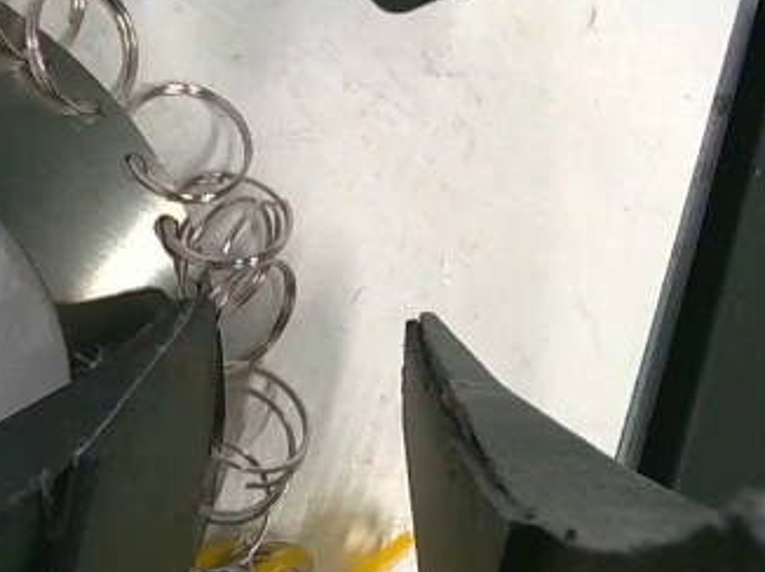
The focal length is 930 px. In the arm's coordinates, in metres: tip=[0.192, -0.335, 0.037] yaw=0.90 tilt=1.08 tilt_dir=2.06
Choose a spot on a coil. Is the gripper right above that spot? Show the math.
Coil: at (231, 240)
Spot straight below the gripper: (234, 321)
Error right in the picture ≈ -0.001 m
Error up in the picture ≈ 0.014 m
Picture right, in the arm's axes = (cos(yaw), sin(yaw)) = (cos(0.90), sin(0.90)) = (0.622, 0.783)
Picture up, in the arm's axes = (-sin(yaw), cos(yaw)) = (-0.783, 0.622)
Move = error right · picture right + error up · picture up = -0.001 · (0.622, 0.783) + 0.014 · (-0.783, 0.622) = (-0.012, 0.008) m
New position = tip + move = (0.192, -0.335) + (-0.012, 0.008) = (0.180, -0.327) m
Length of the move = √((-0.012)² + 0.008²) = 0.014 m
Lined up (within 0.02 m)? 0.014 < 0.02, so yes
